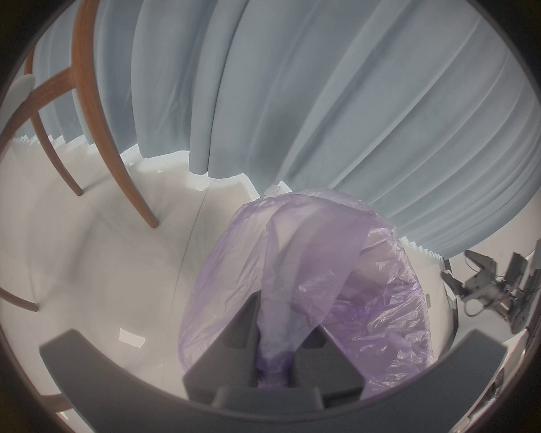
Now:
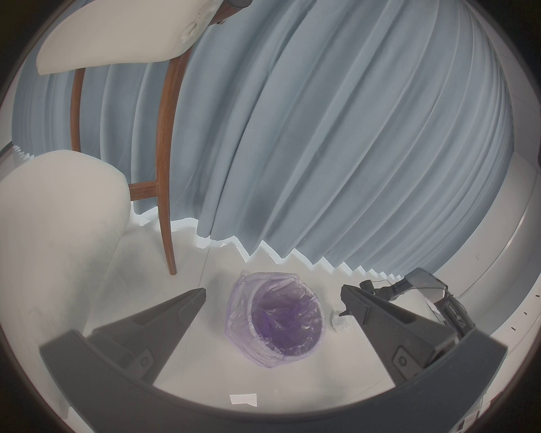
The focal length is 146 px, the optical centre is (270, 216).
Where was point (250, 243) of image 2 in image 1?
[265, 183]
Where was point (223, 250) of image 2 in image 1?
[227, 193]
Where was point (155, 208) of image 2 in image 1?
[138, 143]
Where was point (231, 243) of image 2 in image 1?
[239, 183]
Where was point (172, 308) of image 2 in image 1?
on the gripper
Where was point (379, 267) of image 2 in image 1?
[413, 235]
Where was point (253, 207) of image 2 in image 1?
[270, 126]
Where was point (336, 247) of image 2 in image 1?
[377, 202]
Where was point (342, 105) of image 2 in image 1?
out of view
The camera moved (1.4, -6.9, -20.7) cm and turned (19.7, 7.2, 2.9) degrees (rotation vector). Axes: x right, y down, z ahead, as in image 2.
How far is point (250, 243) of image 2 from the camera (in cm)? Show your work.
In image 1: (265, 183)
Lens distortion: small
Without the rotation = (265, 183) rotated by (-19.7, -7.2, -2.9) degrees = (246, 235)
Shift in y = 235 - 243 = -8 px, too small to triangulate
Depth by eye: about 66.5 cm
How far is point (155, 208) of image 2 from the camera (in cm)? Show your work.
In image 1: (138, 143)
Lens distortion: too large to triangulate
Depth by eye: about 58.6 cm
